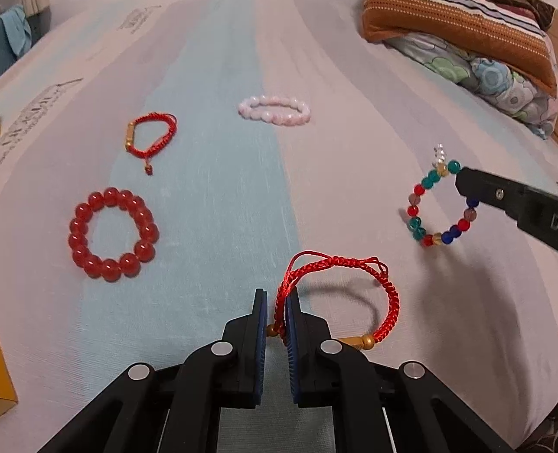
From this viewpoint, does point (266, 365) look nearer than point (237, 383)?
No

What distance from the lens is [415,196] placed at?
7.23 inches

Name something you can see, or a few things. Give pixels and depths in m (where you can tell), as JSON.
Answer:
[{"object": "bed", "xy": [212, 166], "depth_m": 0.213}, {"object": "red cord bracelet", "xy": [333, 280]}, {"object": "multicoloured bead bracelet", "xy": [441, 211]}]

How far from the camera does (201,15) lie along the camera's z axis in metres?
0.590

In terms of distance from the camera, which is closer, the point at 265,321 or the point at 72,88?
the point at 265,321

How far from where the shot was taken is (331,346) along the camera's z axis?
76 mm

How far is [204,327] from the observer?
0.140 metres

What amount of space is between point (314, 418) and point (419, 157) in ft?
0.911

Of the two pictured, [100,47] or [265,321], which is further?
[100,47]

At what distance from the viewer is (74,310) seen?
12.8cm

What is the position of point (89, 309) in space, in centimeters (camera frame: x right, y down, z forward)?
(-11.9, 5.1, 13.1)

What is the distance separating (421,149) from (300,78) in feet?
0.677

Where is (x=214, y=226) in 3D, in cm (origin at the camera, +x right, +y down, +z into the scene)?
(-4.4, 0.0, 17.9)

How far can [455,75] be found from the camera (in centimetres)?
59.2

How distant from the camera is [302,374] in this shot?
0.069 metres

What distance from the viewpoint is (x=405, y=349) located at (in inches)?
5.71

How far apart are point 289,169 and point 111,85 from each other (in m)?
0.324

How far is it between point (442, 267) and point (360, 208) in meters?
0.084
